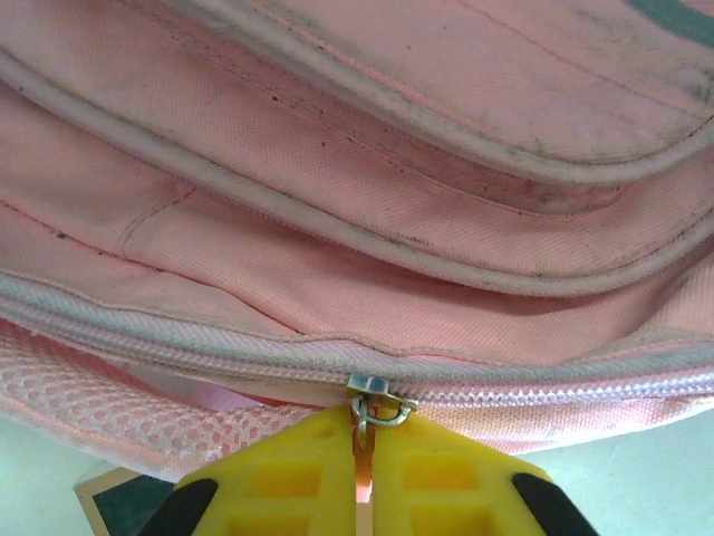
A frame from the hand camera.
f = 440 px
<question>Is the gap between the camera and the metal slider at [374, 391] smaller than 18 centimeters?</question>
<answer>Yep</answer>
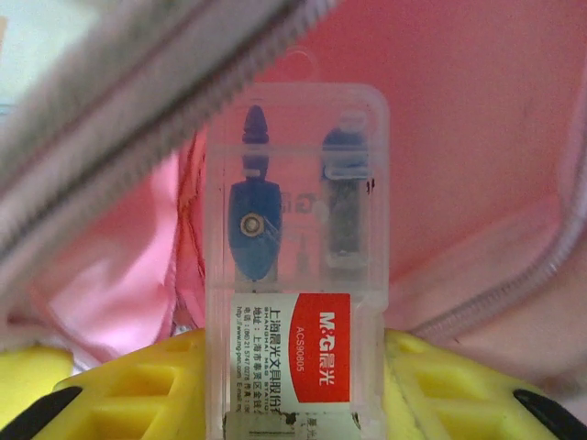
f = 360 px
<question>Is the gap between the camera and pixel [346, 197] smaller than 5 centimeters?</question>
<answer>Nope</answer>
